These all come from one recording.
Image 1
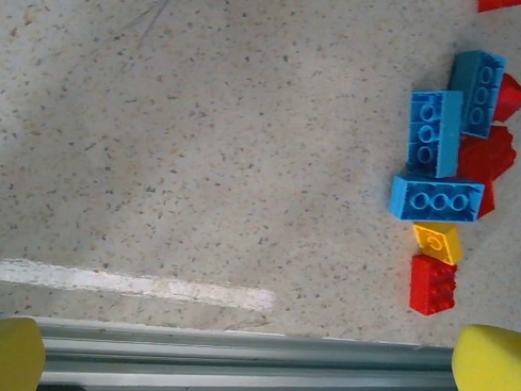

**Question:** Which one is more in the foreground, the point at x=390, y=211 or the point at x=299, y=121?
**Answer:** The point at x=299, y=121.

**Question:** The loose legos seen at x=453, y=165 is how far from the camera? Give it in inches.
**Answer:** About 12.5 inches from the camera.

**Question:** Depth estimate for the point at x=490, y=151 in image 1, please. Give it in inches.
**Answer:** Roughly 13.7 inches.

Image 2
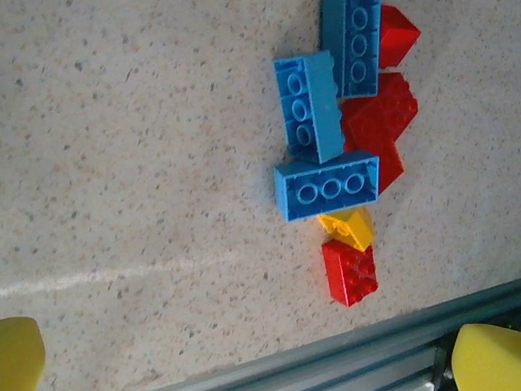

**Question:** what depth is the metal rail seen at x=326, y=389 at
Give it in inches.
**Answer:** Roughly 13.9 inches.

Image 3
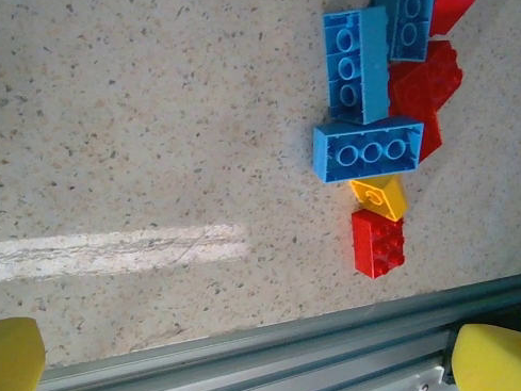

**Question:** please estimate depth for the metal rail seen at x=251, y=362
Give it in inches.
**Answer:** Close to 11.8 inches.

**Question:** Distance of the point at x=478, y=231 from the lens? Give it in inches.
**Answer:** Depth: 16.0 inches.

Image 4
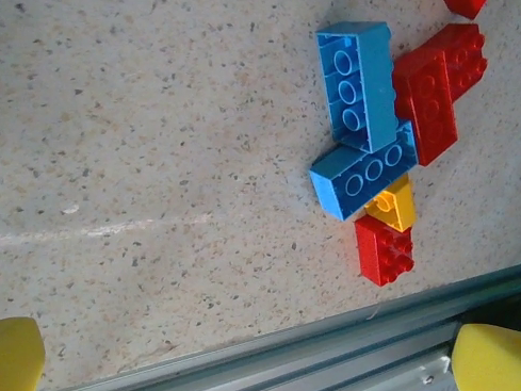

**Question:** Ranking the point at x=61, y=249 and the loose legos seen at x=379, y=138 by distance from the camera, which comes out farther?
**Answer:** the loose legos seen at x=379, y=138

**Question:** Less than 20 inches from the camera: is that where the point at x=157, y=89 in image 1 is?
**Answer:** Yes

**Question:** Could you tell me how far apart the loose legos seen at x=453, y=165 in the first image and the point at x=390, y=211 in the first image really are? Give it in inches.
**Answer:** I get 2.3 inches.

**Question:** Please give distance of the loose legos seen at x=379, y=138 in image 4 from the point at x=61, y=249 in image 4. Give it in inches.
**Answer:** It comes to 6.6 inches.

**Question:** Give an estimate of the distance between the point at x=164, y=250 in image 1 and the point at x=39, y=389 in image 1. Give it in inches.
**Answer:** Roughly 4.4 inches.

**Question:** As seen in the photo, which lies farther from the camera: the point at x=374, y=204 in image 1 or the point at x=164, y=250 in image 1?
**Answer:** Looks like the point at x=374, y=204 in image 1.

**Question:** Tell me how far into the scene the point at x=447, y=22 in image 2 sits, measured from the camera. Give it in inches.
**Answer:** Around 13.3 inches.

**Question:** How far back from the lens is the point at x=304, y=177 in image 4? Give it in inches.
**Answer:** Roughly 9.7 inches from the viewpoint.

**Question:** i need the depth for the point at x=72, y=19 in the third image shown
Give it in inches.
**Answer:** I'd estimate 7.0 inches.

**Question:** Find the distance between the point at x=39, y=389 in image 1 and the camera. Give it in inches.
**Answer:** The camera is 9.6 inches from the point at x=39, y=389 in image 1.

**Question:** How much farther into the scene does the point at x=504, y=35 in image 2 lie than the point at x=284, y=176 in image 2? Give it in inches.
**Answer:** 5.3 inches behind.

